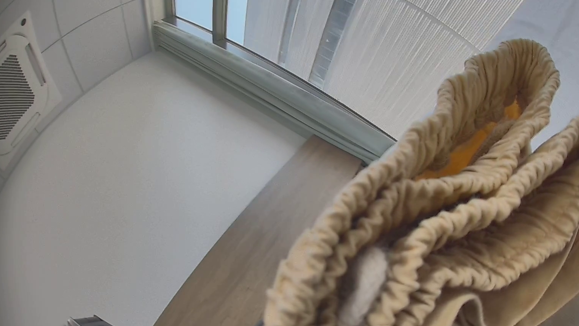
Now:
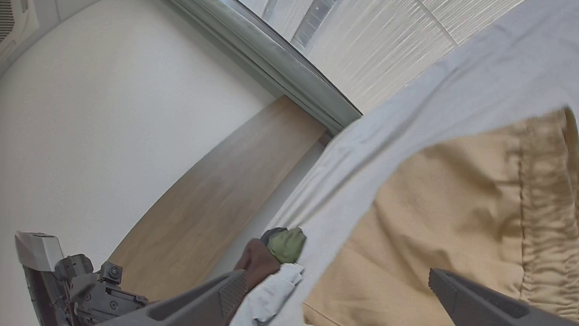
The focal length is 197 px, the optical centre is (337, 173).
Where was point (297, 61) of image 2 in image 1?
[319, 99]
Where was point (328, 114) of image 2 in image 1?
[360, 146]
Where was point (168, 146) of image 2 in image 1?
[208, 204]
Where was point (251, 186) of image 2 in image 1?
[294, 233]
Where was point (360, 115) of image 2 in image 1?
[393, 140]
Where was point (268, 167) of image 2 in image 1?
[309, 211]
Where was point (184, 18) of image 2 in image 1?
[202, 76]
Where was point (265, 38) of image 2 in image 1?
[283, 83]
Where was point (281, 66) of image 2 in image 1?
[304, 107]
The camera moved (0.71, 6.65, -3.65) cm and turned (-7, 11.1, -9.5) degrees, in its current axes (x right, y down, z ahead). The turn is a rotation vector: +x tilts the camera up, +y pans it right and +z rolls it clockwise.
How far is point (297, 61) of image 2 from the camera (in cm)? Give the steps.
Same point in image 1: (319, 99)
Lens distortion: too large to triangulate
Depth by eye ≈ 109.0 cm
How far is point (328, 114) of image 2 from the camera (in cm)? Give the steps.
Same point in image 1: (360, 146)
Lens distortion: small
Corrected for the turn = (360, 146) rotated by (7, -11.1, 9.5) degrees = (328, 122)
Disparity in y = 122 − 114 = 8 px, too small to triangulate
Depth by eye ≈ 125.6 cm
